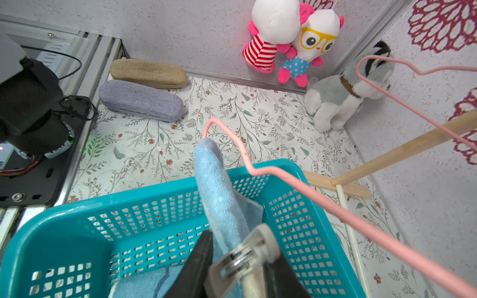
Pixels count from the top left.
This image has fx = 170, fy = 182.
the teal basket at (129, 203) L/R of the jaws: Left.
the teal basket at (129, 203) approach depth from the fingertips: 82 mm.
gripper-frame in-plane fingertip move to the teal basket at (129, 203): Left by 127 mm, down by 55 mm.
